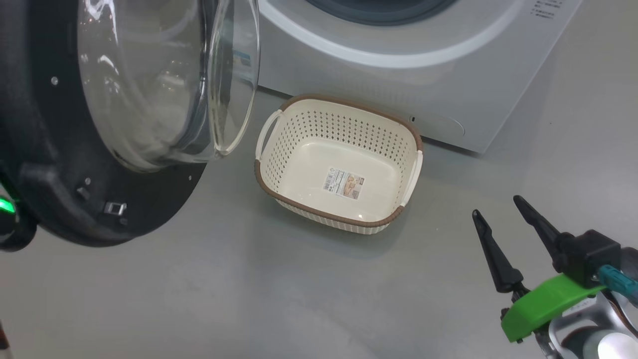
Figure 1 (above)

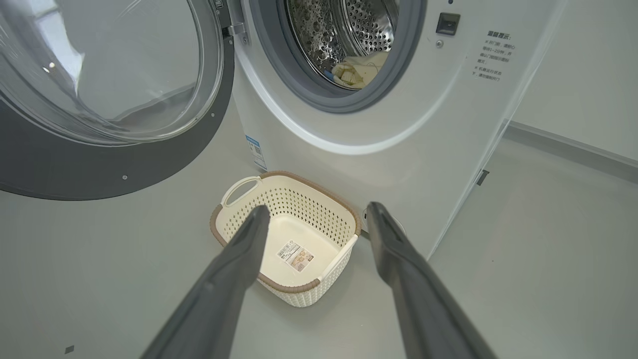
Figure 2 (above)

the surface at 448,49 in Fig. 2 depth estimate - 288 millimeters
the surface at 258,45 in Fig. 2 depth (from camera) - 508 millimeters
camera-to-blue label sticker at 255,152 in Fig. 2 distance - 787 millimeters
